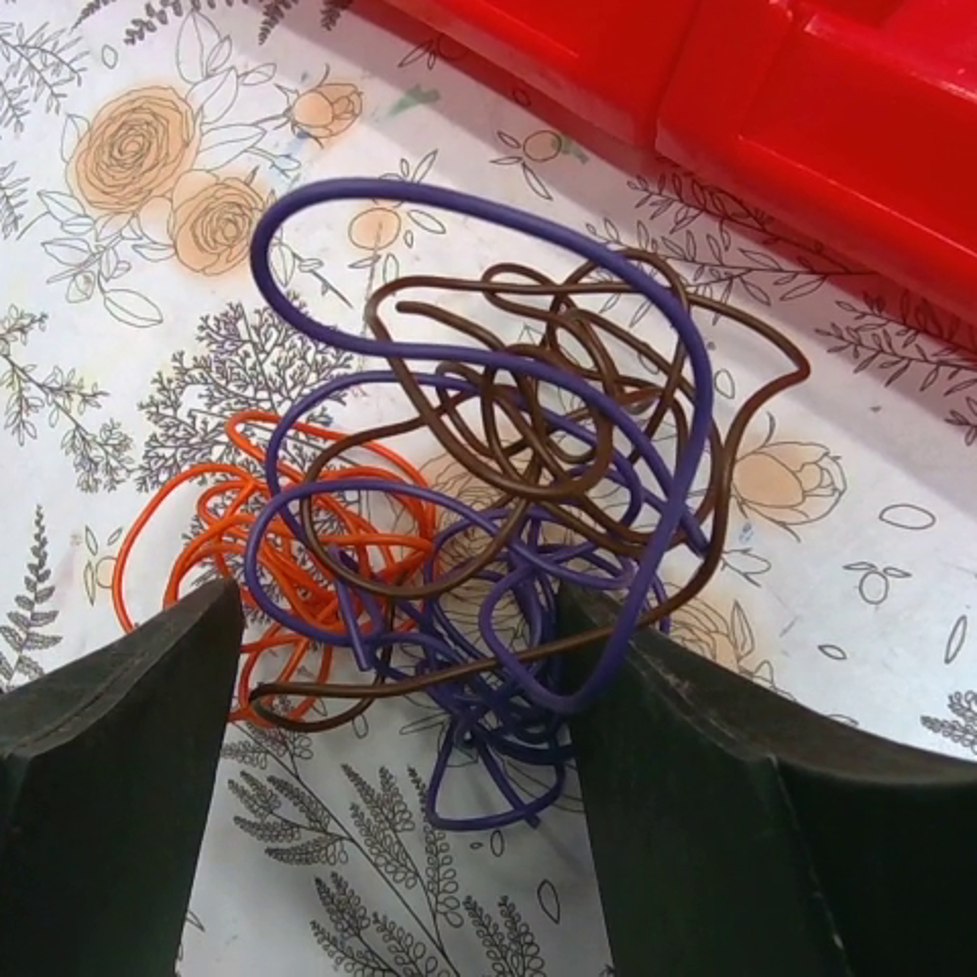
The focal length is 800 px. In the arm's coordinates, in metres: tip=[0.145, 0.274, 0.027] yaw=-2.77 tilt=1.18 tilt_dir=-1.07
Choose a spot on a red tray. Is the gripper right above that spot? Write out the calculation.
Red tray: pixel (888, 123)
Where the gripper would land: (396, 600)
Offset right in the picture ≈ 0.085 m
Offset up in the picture ≈ 0.061 m
Picture right, in the arm's axes = (cos(yaw), sin(yaw)) = (cos(-2.77), sin(-2.77)) = (-0.932, -0.363)
Picture up, in the arm's axes = (-sin(yaw), cos(yaw)) = (0.363, -0.932)
Move = offset right × picture right + offset up × picture up = 0.085 × (-0.932, -0.363) + 0.061 × (0.363, -0.932) = (-0.057, -0.088) m
Target = tip + move = (0.145, 0.274) + (-0.057, -0.088) = (0.088, 0.186) m
Distance to move = √((-0.057)² + (-0.088)²) = 0.105 m
Lined up (within 0.02 m)? 0.105 ≥ 0.02, so no
